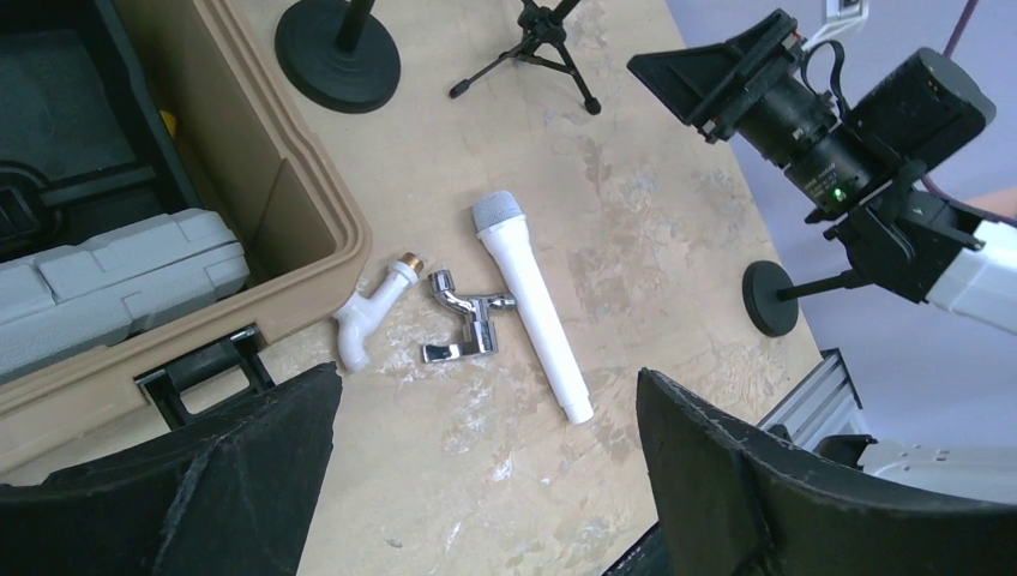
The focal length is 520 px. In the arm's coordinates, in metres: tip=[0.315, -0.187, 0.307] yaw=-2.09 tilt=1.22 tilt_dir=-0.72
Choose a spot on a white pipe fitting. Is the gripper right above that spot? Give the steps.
White pipe fitting: at (361, 315)
Spot straight below the gripper: (312, 429)
Gap right in the image: about 0.022 m
Gap up in the image: about 0.087 m
Image right, in the arm's axes = (cos(yaw), sin(yaw)) = (cos(-2.09), sin(-2.09)) = (-0.496, -0.868)
Image up, in the arm's axes = (-sin(yaw), cos(yaw)) = (0.868, -0.496)
Move = gap right * image right + gap up * image up = 0.022 * (-0.496, -0.868) + 0.087 * (0.868, -0.496) = (0.065, -0.062) m
Goal = tip + move = (0.315, -0.187) + (0.065, -0.062) = (0.380, -0.249) m
Length of the move = sqrt(0.065^2 + (-0.062)^2) = 0.090 m
Lined up (within 0.02 m)? 0.090 >= 0.02, so no
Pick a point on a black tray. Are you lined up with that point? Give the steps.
Black tray: at (94, 177)
Spot straight below the gripper: (312, 429)
Gap right in the image: about -0.155 m
Gap up in the image: about 0.137 m
Image right, in the arm's axes = (cos(yaw), sin(yaw)) = (cos(-2.09), sin(-2.09)) = (-0.496, -0.868)
Image up, in the arm's axes = (-sin(yaw), cos(yaw)) = (0.868, -0.496)
Move = gap right * image right + gap up * image up = -0.155 * (-0.496, -0.868) + 0.137 * (0.868, -0.496) = (0.196, 0.067) m
Goal = tip + move = (0.315, -0.187) + (0.196, 0.067) = (0.511, -0.120) m
Length of the move = sqrt(0.196^2 + 0.067^2) = 0.207 m
Lined up (within 0.02 m)? 0.207 >= 0.02, so no
